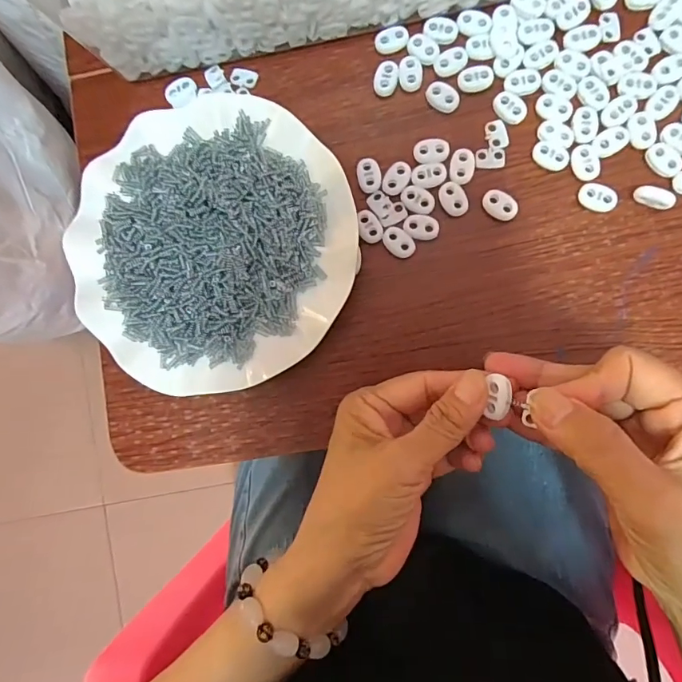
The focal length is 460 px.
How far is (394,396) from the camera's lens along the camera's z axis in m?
0.241

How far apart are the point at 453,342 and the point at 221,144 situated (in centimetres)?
19.8

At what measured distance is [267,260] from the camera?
0.294m

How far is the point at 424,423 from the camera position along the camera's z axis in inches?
8.57

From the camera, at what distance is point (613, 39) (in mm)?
291

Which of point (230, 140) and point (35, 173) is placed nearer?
point (230, 140)

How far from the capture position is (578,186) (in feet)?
0.950

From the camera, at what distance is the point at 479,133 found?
0.299 meters

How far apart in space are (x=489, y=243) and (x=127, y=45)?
264mm

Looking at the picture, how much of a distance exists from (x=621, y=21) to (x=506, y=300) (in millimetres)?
191

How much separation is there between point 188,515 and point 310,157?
0.995m

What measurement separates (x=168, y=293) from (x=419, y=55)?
8.94 inches

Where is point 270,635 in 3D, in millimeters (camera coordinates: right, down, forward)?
(-33, 138, 216)

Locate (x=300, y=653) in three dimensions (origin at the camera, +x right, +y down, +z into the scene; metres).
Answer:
(-0.019, 0.150, 0.220)

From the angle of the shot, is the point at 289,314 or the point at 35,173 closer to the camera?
the point at 289,314

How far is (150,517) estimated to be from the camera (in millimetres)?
974

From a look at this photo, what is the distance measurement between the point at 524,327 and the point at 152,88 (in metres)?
0.311

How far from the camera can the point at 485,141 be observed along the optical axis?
299mm

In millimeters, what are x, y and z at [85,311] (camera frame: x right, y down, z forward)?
(-162, -19, 292)

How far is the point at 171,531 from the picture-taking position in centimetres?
102.3
